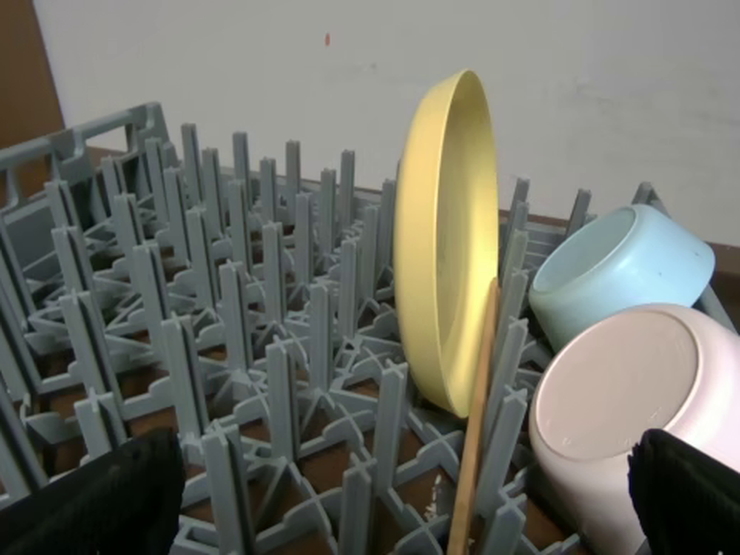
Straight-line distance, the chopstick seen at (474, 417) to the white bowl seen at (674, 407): 9.7 centimetres.
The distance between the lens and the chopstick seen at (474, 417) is 25.2 centimetres.
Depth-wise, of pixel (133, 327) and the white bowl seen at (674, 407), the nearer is the white bowl seen at (674, 407).
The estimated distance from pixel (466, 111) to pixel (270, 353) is 17.2 centimetres.
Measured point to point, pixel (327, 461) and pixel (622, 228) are 22.0 centimetres apart.
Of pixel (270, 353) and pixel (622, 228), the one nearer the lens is pixel (270, 353).
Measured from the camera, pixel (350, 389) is 31.9 centimetres away.
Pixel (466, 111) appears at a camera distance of 28.3 centimetres.
